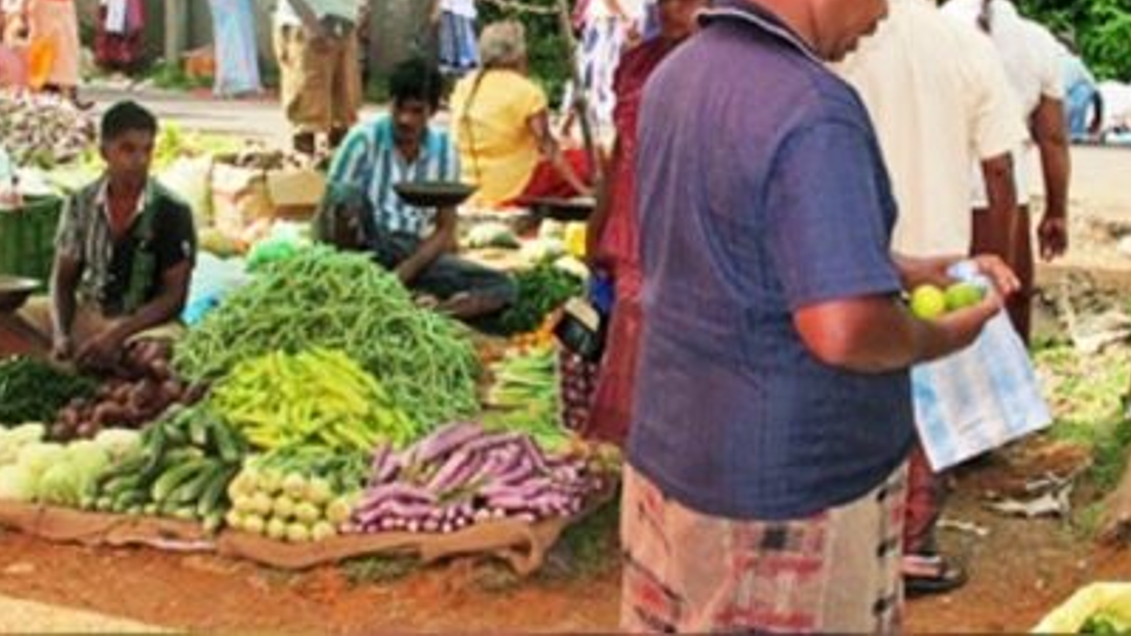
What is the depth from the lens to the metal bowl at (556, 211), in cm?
864.1
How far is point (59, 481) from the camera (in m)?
5.953
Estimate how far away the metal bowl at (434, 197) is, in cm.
804.7
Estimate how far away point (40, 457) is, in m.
6.070
